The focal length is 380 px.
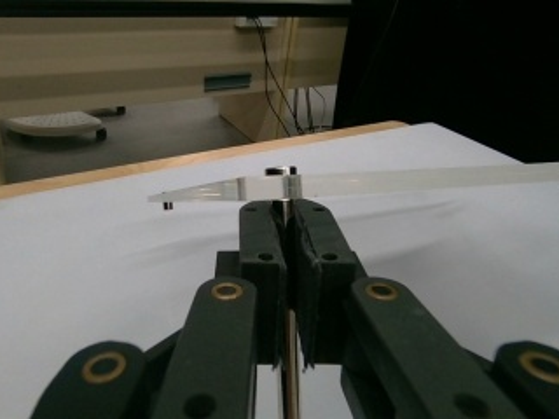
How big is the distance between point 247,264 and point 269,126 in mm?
1686

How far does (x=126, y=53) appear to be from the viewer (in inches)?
48.13

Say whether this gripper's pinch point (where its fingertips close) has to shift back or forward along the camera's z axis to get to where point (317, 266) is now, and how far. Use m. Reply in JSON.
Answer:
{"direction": "back", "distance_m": 0.034}

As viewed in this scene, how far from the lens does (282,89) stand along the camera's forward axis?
1.629 meters

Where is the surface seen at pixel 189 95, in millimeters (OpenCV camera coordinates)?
(-350, -445, 1438)

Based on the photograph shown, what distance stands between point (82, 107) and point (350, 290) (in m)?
1.404

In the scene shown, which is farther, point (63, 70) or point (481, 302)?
point (63, 70)

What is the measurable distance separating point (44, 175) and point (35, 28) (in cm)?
54.0

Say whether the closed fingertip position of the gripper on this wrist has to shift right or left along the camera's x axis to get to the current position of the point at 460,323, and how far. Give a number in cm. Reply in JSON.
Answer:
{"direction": "right", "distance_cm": 13.6}

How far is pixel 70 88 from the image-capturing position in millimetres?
1185

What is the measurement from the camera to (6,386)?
203 mm

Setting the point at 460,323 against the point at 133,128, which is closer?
the point at 460,323

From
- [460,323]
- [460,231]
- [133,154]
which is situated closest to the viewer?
[460,323]

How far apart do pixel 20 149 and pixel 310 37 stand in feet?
4.253

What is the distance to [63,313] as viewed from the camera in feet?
0.821

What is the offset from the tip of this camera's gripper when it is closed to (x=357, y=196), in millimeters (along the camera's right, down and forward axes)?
(87, -21, 324)

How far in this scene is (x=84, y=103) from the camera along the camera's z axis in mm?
1236

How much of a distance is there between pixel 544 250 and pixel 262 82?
1.358m

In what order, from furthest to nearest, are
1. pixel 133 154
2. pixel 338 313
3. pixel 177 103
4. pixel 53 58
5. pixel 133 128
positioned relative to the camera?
pixel 177 103 → pixel 133 128 → pixel 133 154 → pixel 53 58 → pixel 338 313

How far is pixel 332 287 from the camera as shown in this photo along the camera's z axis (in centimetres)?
7.8

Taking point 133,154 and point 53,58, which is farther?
point 133,154

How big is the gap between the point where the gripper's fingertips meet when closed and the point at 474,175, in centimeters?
11.8

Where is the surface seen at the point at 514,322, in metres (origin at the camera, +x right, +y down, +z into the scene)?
(0.179, 0.086, 0.307)

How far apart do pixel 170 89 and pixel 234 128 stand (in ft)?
1.923

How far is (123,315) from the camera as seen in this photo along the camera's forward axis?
0.257 m

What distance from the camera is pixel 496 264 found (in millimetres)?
364

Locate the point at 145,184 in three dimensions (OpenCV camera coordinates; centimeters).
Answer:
(-14.5, -2.8, 39.8)
